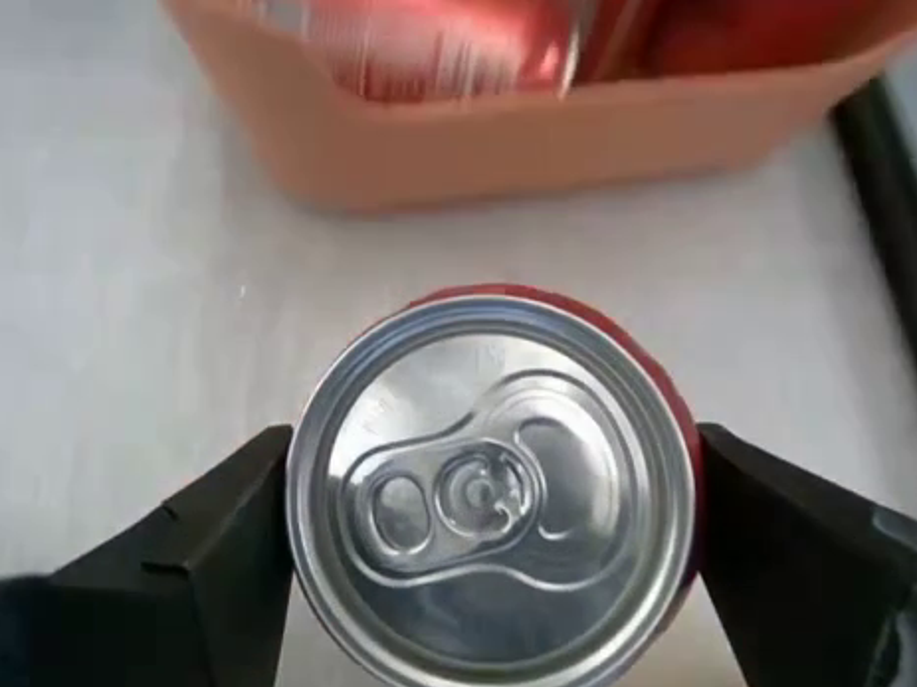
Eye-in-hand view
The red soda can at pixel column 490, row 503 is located 0.8 in from the end effector's fingertips.
